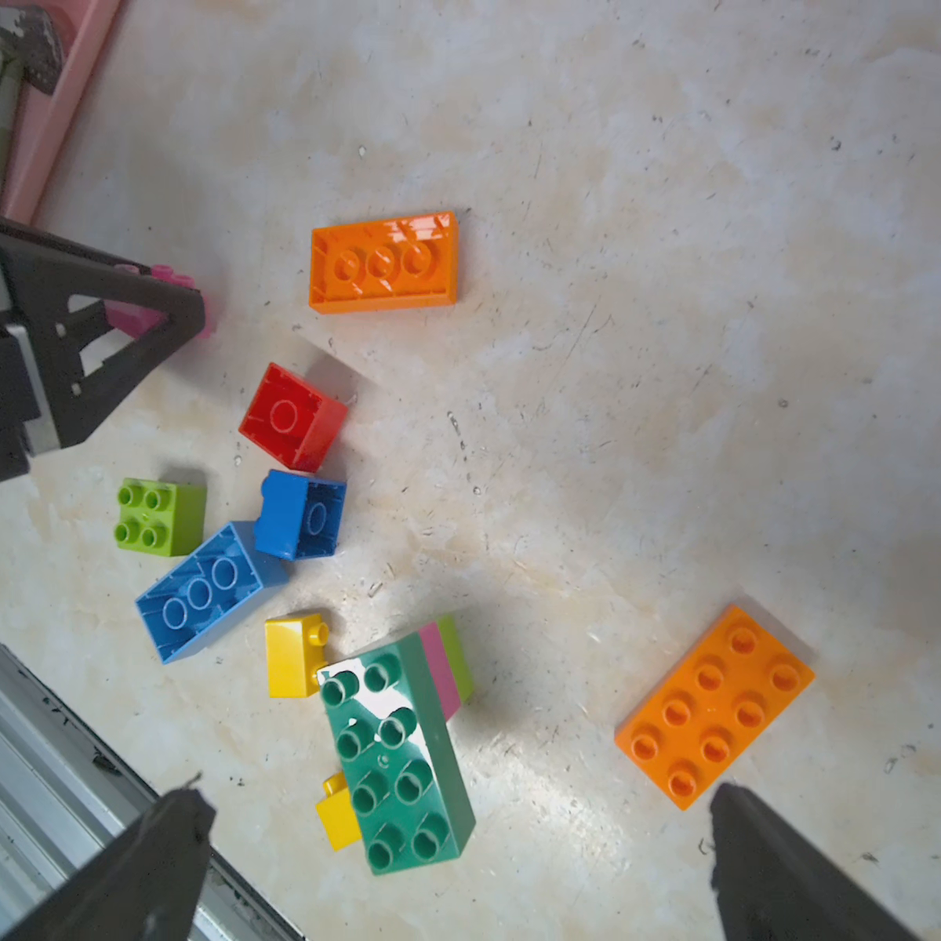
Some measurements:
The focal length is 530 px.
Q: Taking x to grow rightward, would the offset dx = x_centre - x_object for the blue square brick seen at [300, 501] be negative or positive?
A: positive
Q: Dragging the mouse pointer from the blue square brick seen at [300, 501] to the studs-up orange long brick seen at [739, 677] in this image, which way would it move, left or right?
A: right
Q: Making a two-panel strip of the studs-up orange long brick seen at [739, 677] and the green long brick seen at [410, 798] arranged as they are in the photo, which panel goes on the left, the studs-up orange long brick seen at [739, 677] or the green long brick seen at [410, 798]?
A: the green long brick
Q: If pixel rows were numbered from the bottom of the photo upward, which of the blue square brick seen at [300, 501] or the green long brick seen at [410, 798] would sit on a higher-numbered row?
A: the blue square brick
